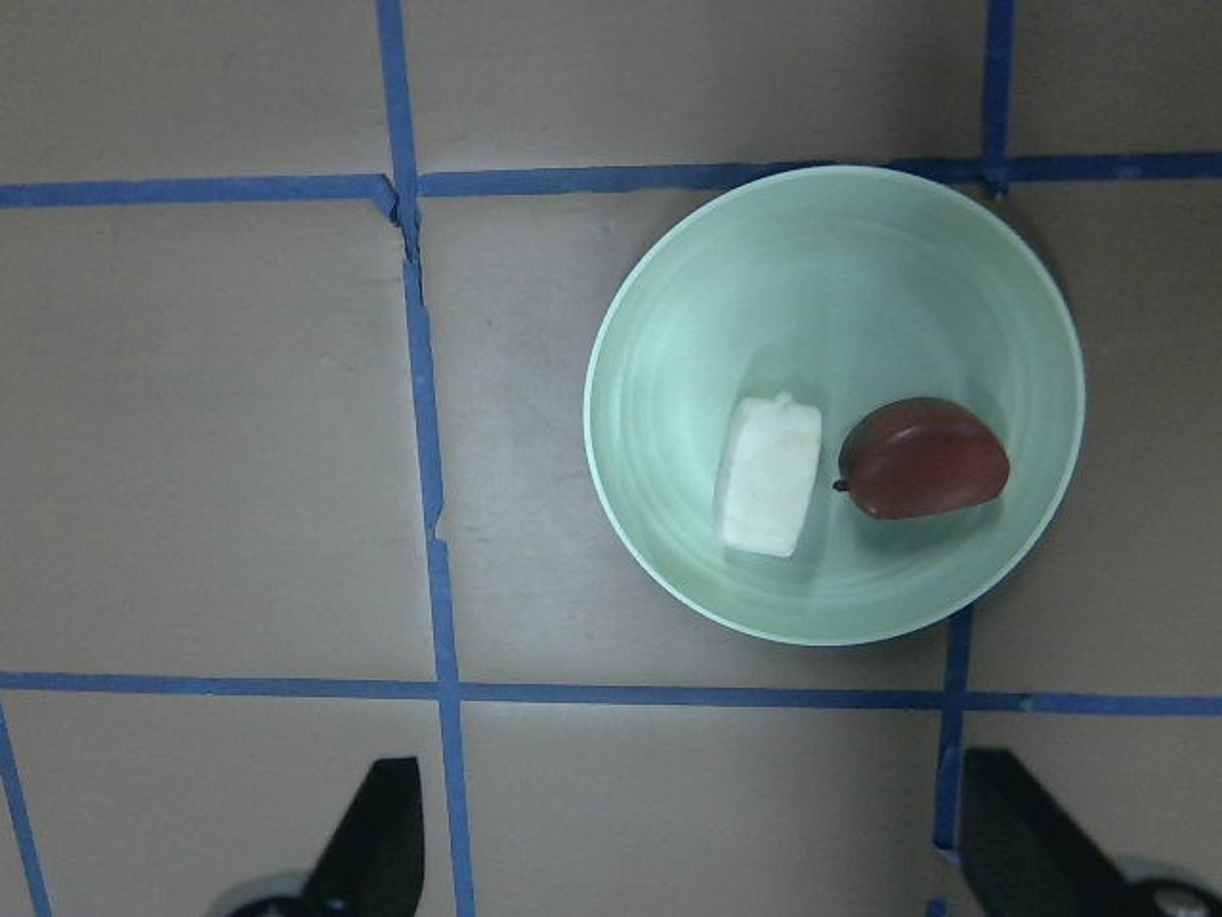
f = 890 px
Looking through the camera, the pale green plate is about 37 cm away.
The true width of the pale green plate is 20 cm.
